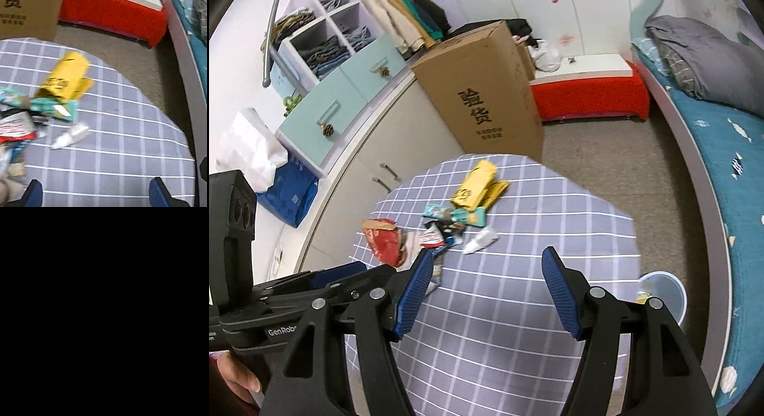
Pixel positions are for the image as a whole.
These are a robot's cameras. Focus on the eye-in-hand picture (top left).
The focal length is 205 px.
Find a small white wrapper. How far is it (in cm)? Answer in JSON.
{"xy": [70, 137], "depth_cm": 28.8}
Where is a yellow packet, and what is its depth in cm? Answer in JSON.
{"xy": [64, 79], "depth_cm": 28.7}
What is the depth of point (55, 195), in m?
0.268
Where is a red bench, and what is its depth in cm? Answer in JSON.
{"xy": [113, 7], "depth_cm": 117.7}
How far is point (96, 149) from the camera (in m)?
0.310
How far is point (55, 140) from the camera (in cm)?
28.8
